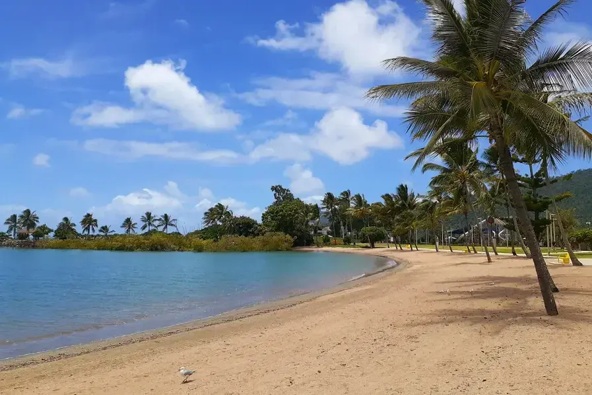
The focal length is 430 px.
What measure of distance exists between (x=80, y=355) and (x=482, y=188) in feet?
86.6

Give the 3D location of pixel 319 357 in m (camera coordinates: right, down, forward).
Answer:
(0.38, 2.56, 6.81)

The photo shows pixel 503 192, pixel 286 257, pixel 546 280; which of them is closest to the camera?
pixel 546 280

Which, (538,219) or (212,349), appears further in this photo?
(538,219)

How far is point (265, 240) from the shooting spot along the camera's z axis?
2913 inches

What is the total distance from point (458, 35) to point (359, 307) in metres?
7.79

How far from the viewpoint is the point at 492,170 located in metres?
27.5

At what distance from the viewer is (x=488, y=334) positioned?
719 cm

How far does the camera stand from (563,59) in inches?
340

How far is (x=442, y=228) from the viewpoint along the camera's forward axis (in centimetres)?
5547

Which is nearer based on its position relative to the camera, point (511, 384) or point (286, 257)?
point (511, 384)

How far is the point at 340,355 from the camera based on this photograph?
680 cm

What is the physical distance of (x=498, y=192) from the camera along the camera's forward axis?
28.4m

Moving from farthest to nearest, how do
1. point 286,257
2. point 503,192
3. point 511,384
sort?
point 286,257, point 503,192, point 511,384

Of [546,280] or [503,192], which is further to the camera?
[503,192]

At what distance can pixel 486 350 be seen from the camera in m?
6.23

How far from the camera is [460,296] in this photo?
12.3m

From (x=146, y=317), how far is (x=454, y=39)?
12606mm

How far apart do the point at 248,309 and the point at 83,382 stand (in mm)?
8591

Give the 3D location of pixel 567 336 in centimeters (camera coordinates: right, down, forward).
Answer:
(423, 216, 662)

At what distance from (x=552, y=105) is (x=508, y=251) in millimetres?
34037

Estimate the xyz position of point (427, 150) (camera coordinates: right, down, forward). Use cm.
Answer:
(292, -104, 940)

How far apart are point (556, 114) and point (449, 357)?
497 cm
